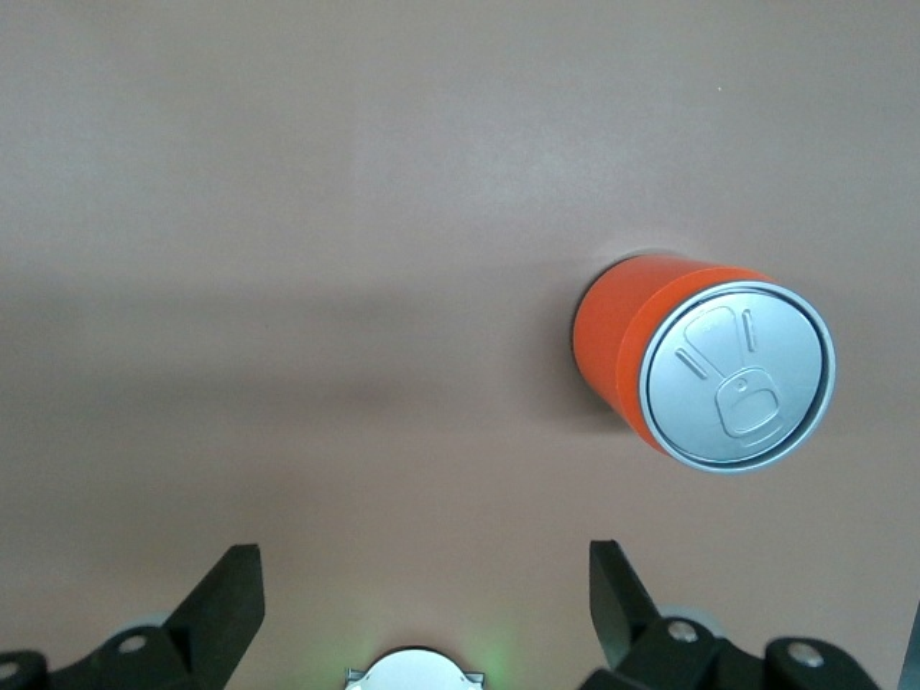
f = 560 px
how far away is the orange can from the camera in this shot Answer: around 44.4 cm
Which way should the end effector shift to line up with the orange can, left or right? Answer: right
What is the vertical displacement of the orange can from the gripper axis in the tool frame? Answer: up by 2.0 cm
